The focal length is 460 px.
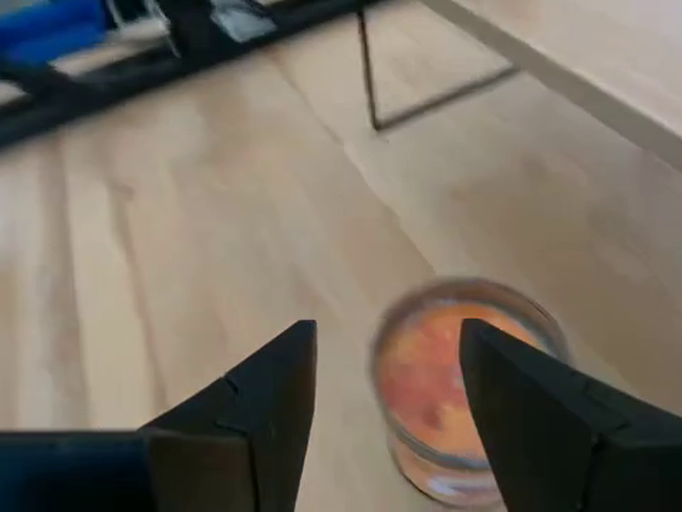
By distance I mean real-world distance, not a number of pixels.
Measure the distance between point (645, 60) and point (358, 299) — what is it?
0.195m

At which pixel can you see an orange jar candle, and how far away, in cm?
[421,373], 18.1 cm

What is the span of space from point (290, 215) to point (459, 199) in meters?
0.129

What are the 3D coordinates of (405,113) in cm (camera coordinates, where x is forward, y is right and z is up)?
(41.7, 5.9, 12.9)

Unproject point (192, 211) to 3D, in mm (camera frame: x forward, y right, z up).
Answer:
(382, -123, 37)

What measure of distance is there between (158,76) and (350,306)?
1.224 ft

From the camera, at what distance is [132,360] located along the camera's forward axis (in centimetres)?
30.1

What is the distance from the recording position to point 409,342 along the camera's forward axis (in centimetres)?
18.6

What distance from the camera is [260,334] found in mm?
297

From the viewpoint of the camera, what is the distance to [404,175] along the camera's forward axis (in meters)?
0.367

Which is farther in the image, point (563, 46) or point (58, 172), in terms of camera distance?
point (58, 172)

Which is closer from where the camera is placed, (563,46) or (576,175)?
(563,46)

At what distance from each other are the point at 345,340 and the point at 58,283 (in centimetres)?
23.4

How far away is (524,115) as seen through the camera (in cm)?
38.9

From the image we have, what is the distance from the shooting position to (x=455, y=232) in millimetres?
324

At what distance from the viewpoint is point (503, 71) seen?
1.416 feet

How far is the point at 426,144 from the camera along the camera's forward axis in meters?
0.386
